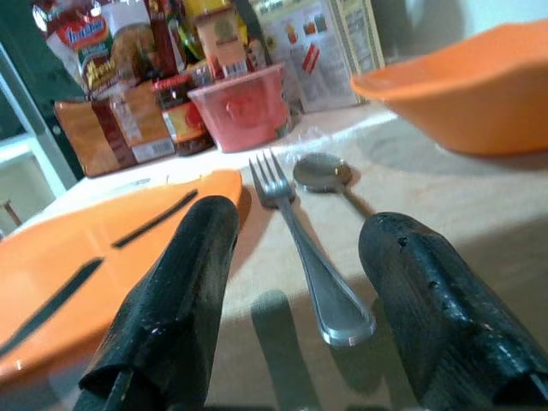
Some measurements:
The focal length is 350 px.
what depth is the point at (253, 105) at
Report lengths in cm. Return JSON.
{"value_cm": 41.3}

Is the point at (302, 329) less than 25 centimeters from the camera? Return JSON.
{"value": true}

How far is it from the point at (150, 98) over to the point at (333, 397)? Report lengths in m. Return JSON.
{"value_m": 0.486}

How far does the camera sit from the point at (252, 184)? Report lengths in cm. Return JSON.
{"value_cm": 30.0}

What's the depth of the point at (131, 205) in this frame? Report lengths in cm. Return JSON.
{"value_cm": 32.4}

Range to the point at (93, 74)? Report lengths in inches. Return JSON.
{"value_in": 20.2}

